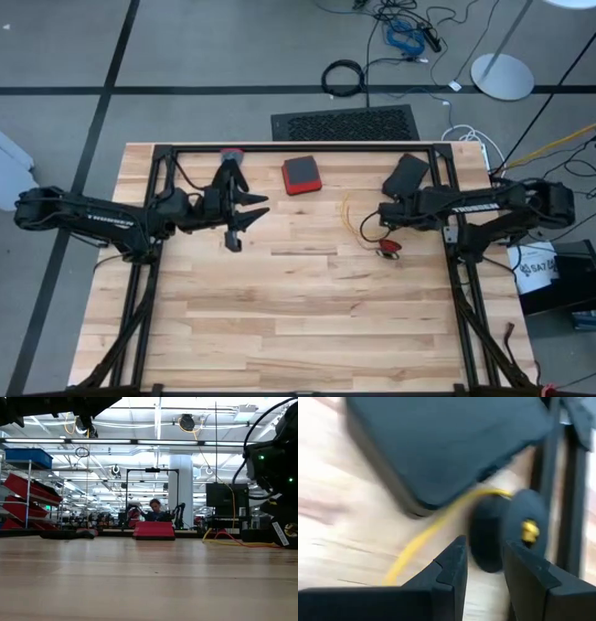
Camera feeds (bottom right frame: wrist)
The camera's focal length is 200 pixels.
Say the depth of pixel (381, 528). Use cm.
About 14.3cm from the camera.
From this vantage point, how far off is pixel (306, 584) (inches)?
That's 4.8in.
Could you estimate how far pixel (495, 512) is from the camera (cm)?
15.4cm or so.
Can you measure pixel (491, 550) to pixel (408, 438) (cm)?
9.5cm
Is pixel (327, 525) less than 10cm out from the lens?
No.
